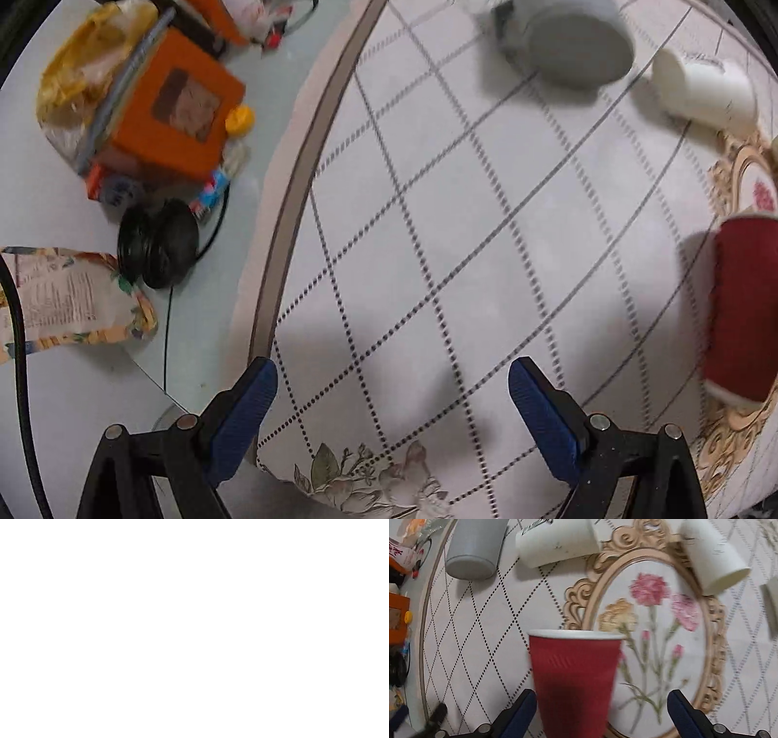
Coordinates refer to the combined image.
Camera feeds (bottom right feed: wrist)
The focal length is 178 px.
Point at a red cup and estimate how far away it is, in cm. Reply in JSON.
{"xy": [574, 689], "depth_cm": 12.6}
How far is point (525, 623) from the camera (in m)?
0.206
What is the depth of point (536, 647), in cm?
12.5
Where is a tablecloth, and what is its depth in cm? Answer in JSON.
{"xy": [488, 608], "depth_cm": 20.9}
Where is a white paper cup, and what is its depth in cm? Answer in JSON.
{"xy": [557, 535], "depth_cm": 15.1}
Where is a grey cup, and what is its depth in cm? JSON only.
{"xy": [477, 539], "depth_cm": 14.8}
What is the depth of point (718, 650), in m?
0.195
